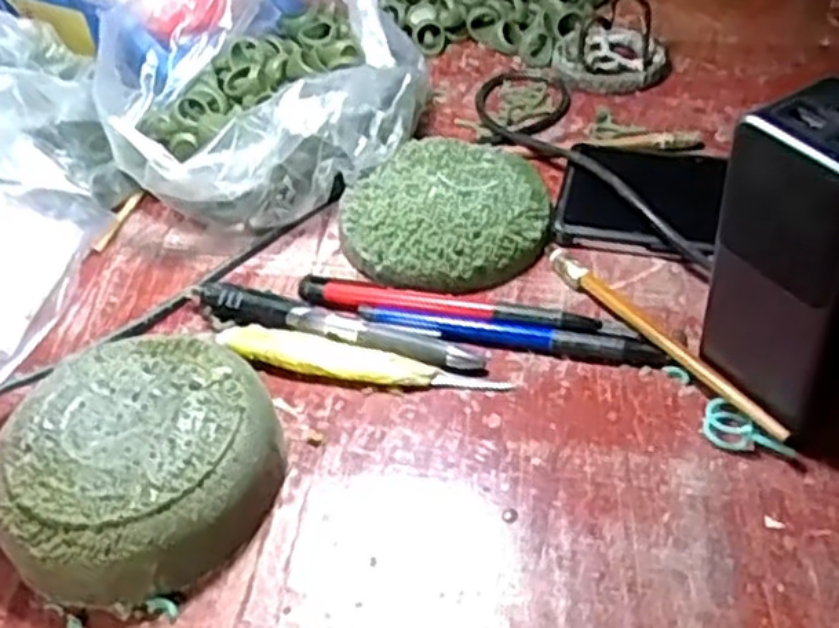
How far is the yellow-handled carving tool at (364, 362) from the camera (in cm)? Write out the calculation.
Edges: (216, 333), (507, 391)
Real span across the line of sight ≈ 13.1 cm
Apparent span = √((507 - 216)² + (391 - 333)²) = 297 px
Focal length ≈ 920 px
Distance = focal length × real span / apparent span = 920 × 13.1 / 297 = 40.6 cm
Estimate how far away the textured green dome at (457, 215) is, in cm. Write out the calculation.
Edges: (338, 215), (551, 215)
Real span across the line of sight ≈ 10.9 cm
Apparent span = 551 - 338 = 213 px
Distance = focal length × real span / apparent span = 920 × 10.9 / 213 = 47.1 cm
